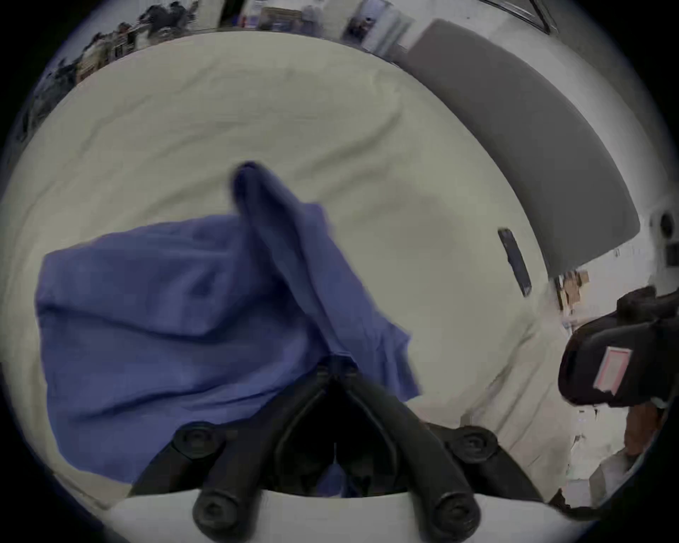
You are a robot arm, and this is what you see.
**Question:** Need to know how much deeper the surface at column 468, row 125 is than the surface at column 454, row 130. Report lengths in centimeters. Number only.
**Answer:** 19.1

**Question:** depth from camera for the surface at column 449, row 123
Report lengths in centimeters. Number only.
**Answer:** 44.9

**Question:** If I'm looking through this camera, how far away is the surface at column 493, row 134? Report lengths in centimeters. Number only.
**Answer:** 54.8

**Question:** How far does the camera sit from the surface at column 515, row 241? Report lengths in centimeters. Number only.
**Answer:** 31.2

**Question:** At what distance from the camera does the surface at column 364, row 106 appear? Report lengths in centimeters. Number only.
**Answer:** 26.7

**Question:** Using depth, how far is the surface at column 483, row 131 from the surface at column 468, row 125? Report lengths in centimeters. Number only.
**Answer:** 8.4

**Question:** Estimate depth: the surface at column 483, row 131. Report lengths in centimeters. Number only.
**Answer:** 58.0

